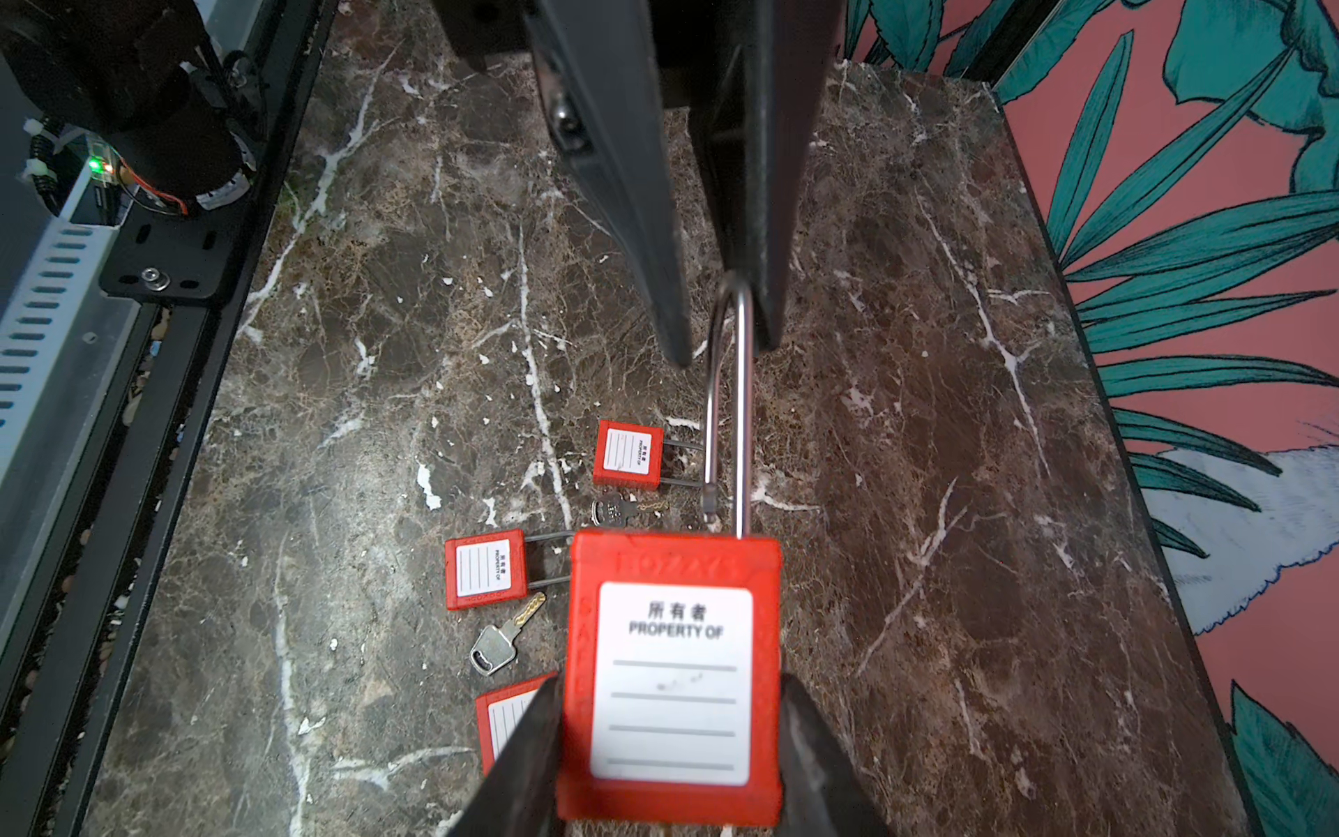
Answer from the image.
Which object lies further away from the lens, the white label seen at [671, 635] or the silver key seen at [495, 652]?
The silver key
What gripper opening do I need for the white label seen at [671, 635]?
Roughly 2.7 cm
